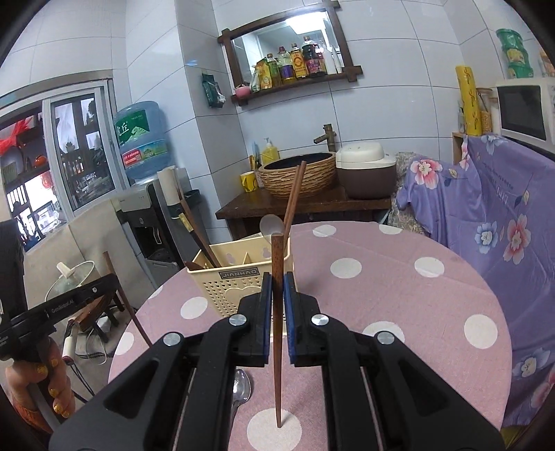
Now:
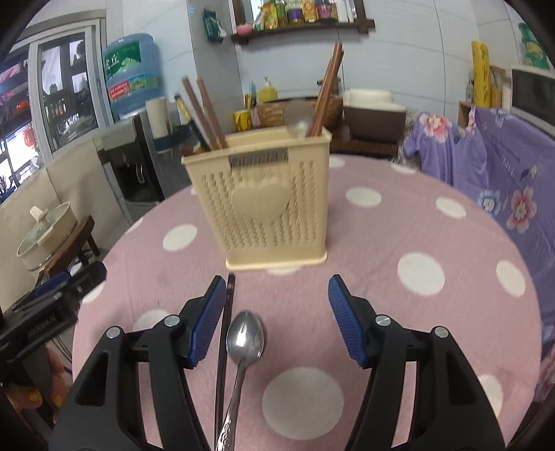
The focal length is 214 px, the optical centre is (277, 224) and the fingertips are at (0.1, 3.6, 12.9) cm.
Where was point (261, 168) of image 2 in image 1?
[242, 278]
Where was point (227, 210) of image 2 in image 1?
[223, 303]
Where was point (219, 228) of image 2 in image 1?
[220, 312]
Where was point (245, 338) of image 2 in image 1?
[238, 387]
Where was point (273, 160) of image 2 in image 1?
[249, 274]
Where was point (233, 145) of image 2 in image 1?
[222, 259]
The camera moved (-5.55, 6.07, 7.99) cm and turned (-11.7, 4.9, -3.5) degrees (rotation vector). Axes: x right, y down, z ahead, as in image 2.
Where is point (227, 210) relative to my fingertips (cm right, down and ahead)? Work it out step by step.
Match in image 1: (223, 303)
Lens distortion: too large to triangulate
Estimated depth ≈ 21.7 cm
Right of the camera = (x - centre x) × depth / focal length = (227 - 277) × 21.7 / 214 = -5.1 cm
Down from the camera = (y - centre y) × depth / focal length = (210 - 224) × 21.7 / 214 = -1.4 cm
Offset = (right, down, depth) - fingertips = (-5.1, -1.4, 21.7) - (0.1, 3.6, 12.9) = (-5.2, -5.0, 8.8) cm
Between the fingers? no
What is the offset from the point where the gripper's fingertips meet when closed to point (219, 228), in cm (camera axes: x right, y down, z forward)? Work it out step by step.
Match in image 1: (220, 312)
Lens distortion: too large to triangulate
Estimated depth ≈ 23.3 cm
Right of the camera = (x - centre x) × depth / focal length = (219 - 277) × 23.3 / 214 = -6.3 cm
Down from the camera = (y - centre y) × depth / focal length = (228 - 224) × 23.3 / 214 = 0.4 cm
Offset = (right, down, depth) - fingertips = (-6.3, 0.4, 23.3) - (0.1, 3.6, 12.9) = (-6.4, -3.2, 10.4) cm
Between the fingers? no
